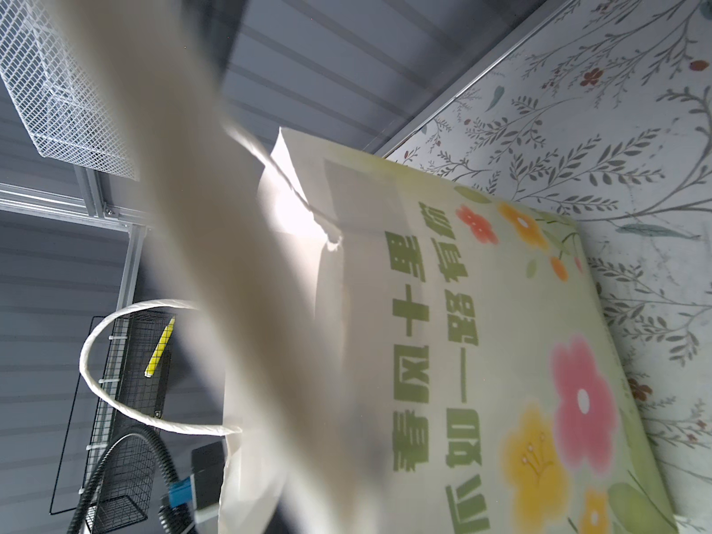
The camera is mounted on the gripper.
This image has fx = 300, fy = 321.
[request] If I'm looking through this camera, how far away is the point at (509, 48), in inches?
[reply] Approximately 14.2 inches.
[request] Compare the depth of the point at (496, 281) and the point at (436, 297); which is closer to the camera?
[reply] The point at (436, 297).
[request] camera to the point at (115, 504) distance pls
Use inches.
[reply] Approximately 23.3 inches.
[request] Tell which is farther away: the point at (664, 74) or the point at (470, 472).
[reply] The point at (664, 74).
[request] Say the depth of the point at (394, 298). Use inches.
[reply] Approximately 4.7 inches.
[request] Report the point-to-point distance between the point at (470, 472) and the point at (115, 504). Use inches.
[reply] Approximately 32.7 inches.
